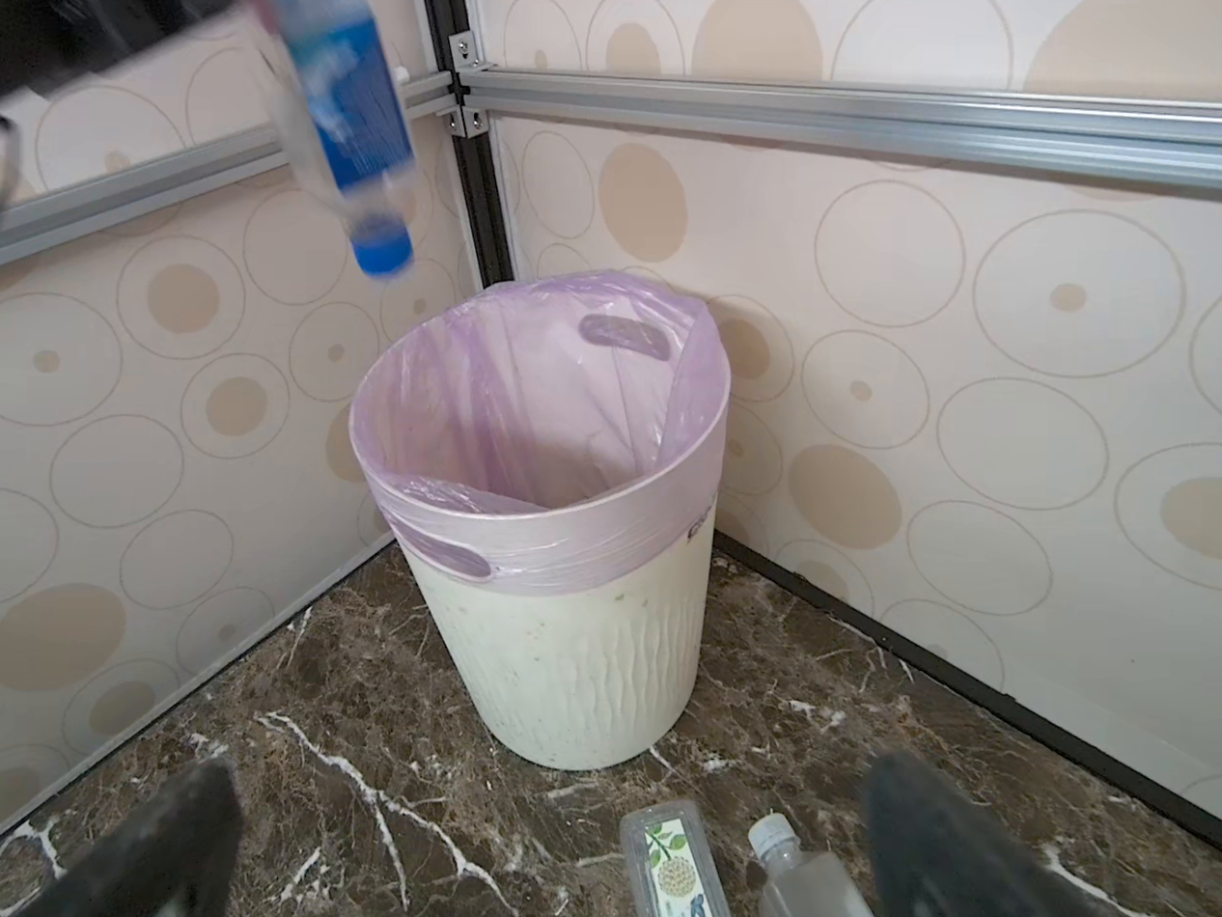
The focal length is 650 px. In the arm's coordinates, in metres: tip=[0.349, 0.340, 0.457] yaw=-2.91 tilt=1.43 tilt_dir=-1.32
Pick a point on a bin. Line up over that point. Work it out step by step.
Bin: at (558, 651)
Going straight down, the gripper lands: below the image
Offset right in the image ≈ -0.025 m
Offset up in the image ≈ 0.217 m
Image right, in the arm's axes = (cos(yaw), sin(yaw)) = (cos(-2.91), sin(-2.91)) = (-0.973, -0.230)
Image up, in the arm's axes = (-sin(yaw), cos(yaw)) = (0.230, -0.973)
Move = offset right × image right + offset up × image up = -0.025 × (-0.973, -0.230) + 0.217 × (0.230, -0.973) = (0.074, -0.205) m
Goal = tip + move = (0.349, 0.340) + (0.074, -0.205) = (0.423, 0.135) m
Distance to move = √(0.074² + (-0.205)²) = 0.218 m
Lined up before moving (within 0.02 m)? 0.218 ≥ 0.02, so no
